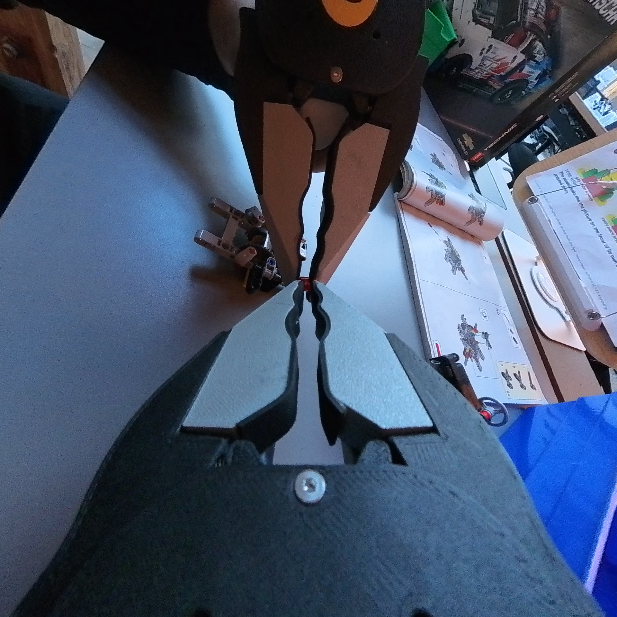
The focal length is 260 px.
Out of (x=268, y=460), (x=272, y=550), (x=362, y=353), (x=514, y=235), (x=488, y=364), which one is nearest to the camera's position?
(x=272, y=550)

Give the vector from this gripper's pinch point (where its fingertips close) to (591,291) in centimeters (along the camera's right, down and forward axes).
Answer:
(37.7, -0.8, 19.2)

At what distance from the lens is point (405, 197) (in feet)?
1.112

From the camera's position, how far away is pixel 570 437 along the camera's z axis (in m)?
0.212

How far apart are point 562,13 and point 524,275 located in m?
0.413

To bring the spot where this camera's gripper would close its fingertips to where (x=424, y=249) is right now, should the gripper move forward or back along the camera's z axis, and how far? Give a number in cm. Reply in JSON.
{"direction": "forward", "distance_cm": 17.9}

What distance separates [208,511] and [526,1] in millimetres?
797

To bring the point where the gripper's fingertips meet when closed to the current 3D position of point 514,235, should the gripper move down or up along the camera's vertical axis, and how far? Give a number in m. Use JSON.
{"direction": "up", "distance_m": 0.134}

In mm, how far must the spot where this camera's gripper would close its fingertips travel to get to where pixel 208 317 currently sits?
75

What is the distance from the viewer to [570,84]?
1.412ft

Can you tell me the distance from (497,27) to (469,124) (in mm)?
154

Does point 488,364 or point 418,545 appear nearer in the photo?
point 418,545

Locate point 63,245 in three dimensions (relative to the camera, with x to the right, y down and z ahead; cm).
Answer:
(-14.5, -3.7, 15.4)

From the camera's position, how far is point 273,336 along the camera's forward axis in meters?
0.094

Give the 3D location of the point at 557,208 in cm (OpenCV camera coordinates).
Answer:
(37.4, -15.0, 38.9)

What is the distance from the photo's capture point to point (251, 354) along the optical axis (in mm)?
86

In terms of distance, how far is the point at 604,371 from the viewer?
5.731ft

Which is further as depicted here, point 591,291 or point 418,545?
point 591,291

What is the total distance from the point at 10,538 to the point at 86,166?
20.7 cm

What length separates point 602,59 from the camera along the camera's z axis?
40.5 cm

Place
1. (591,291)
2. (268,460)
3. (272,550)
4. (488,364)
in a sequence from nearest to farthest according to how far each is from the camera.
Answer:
1. (272,550)
2. (268,460)
3. (488,364)
4. (591,291)

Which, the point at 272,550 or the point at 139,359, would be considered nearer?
the point at 272,550

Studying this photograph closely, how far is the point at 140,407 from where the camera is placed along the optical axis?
5.55 inches

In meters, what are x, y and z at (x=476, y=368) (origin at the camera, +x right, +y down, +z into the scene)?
(0.188, 0.067, 0.290)

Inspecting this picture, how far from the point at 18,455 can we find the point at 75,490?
29 mm

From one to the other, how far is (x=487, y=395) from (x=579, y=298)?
20.3 cm

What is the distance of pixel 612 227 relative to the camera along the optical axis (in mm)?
353
